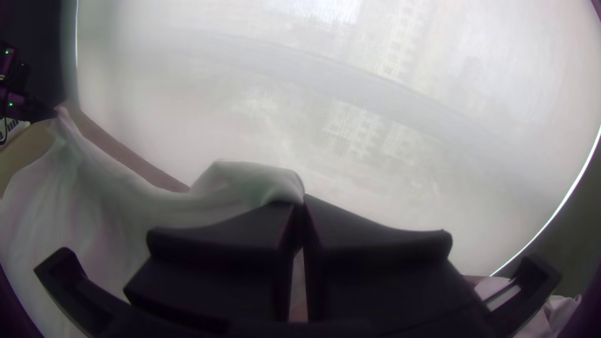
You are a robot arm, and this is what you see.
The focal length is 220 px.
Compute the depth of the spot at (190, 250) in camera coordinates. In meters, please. 0.036 m
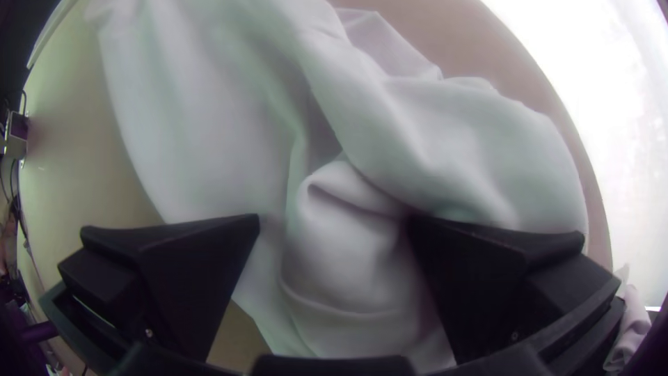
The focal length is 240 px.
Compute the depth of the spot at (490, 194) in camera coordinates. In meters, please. 0.085 m
